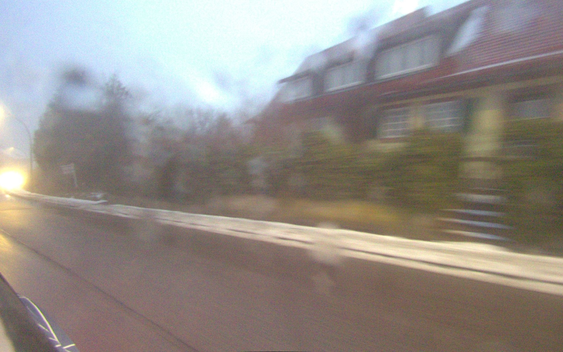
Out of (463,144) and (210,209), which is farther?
(210,209)

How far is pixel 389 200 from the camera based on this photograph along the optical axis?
20.9 feet

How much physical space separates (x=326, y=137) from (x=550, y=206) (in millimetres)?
4446

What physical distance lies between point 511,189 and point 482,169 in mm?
624

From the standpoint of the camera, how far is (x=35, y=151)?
80.9 ft

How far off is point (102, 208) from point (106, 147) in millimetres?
3016

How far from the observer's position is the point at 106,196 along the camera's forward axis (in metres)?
16.3

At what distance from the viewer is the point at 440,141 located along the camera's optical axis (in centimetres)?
566

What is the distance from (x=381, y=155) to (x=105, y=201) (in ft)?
54.6

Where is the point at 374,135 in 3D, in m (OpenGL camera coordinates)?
(3.47, 1.36, -10.50)

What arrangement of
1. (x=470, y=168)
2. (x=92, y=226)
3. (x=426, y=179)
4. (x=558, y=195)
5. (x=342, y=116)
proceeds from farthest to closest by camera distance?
1. (x=342, y=116)
2. (x=92, y=226)
3. (x=470, y=168)
4. (x=426, y=179)
5. (x=558, y=195)

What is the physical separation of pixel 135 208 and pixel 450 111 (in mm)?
12835

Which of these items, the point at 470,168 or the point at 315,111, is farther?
the point at 315,111

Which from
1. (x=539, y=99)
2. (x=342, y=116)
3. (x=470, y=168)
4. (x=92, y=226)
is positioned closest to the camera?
(x=470, y=168)

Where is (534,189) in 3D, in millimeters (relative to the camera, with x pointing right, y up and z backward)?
(4125, -217, -4698)

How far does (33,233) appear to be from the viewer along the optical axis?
8.27 m

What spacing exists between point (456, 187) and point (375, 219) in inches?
70.6

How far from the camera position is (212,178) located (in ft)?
33.6

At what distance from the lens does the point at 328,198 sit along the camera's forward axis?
740 cm

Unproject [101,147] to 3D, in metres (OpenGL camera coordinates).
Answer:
(-9.35, 1.44, -15.52)

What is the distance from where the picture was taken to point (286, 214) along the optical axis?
832cm

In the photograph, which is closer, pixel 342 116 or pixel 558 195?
pixel 558 195

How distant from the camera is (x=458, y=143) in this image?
589 centimetres
